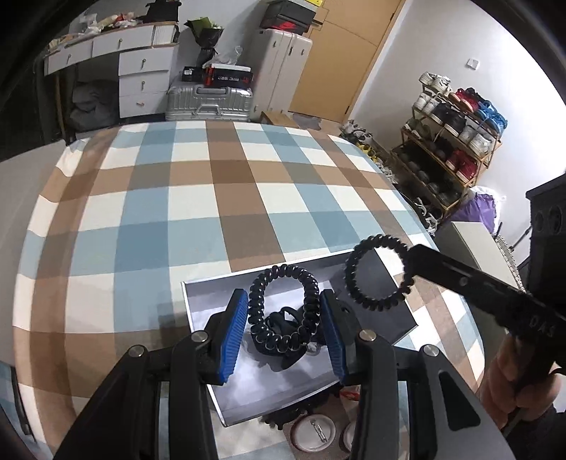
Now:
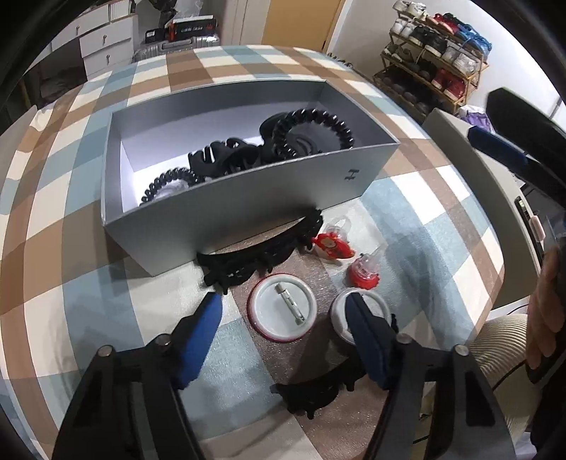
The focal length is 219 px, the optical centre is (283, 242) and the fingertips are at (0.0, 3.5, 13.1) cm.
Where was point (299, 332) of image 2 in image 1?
[322, 447]
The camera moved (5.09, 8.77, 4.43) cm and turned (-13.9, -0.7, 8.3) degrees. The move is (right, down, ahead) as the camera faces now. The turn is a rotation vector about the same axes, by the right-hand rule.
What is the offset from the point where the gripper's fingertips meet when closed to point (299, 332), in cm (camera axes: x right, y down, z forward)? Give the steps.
In image 1: (322, 447)
Lens distortion: too large to triangulate
Depth ≈ 12.1 cm
Right of the camera ≈ 0.9 cm
Down from the camera ≈ 5.3 cm
From the fingertips = (right, down, depth) - fingertips = (0.9, 5.3, 12.1) - (0.0, 3.5, 13.1) = (0.9, 1.8, -1.0) cm
Would the fingertips close on that exact spot? maybe
